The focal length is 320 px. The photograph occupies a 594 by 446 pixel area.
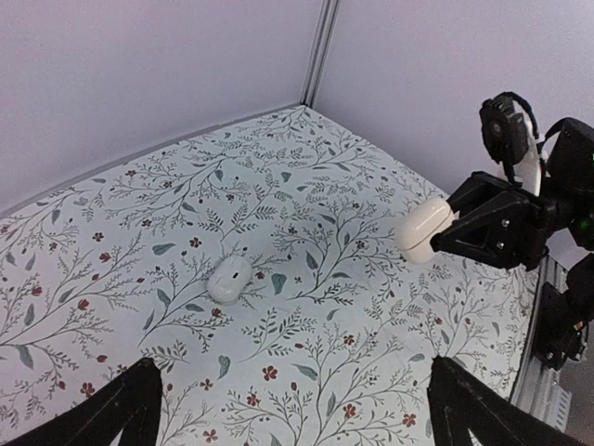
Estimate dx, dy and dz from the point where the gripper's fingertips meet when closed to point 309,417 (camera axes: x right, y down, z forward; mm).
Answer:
(15, 152, 189)

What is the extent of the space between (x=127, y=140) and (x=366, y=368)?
20.95 inches

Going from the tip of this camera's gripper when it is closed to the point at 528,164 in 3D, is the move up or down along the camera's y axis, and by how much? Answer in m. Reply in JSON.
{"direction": "up", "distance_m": 0.099}

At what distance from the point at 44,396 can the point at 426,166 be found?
818 millimetres

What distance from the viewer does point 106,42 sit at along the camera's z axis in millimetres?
375

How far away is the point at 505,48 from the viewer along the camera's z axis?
0.471 meters

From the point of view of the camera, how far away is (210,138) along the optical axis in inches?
23.68

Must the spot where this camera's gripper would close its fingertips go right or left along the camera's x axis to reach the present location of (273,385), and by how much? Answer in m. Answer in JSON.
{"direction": "left", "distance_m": 0.023}

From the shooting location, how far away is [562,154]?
228 mm

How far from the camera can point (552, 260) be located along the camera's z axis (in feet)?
1.853

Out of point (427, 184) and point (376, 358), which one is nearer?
point (376, 358)

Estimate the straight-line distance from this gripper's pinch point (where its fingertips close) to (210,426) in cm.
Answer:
23.6

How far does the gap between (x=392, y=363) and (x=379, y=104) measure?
0.603 meters

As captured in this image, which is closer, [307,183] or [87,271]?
[87,271]

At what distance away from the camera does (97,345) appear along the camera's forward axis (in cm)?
28.3

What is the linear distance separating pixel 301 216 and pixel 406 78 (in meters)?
0.432

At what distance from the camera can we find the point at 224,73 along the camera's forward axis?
0.594 meters

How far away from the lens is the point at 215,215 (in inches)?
18.08

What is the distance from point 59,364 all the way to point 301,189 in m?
0.447

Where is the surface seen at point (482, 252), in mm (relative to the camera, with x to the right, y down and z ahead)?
(160, 29, 238)

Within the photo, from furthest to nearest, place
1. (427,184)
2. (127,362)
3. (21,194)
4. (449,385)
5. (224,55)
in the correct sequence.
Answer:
1. (427,184)
2. (224,55)
3. (21,194)
4. (127,362)
5. (449,385)

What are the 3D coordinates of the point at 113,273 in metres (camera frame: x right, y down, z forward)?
(-0.227, 0.069, 0.351)

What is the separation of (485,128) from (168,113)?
532 mm

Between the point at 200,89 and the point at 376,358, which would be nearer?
the point at 376,358

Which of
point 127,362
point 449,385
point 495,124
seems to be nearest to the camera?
point 449,385

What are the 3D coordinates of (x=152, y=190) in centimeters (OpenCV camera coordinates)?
(-22.5, -4.4, 46.9)

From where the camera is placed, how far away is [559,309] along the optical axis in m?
0.403
